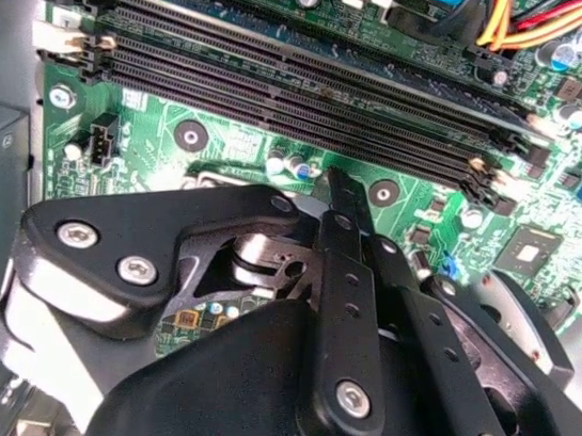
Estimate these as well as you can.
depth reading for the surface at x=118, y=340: 7.2cm
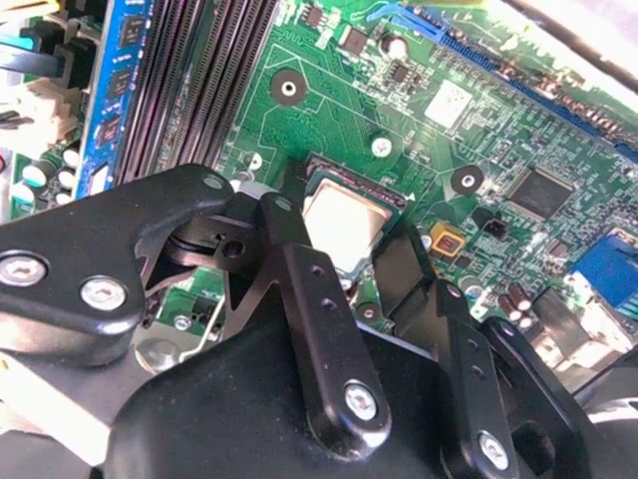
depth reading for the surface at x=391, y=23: 12.2cm
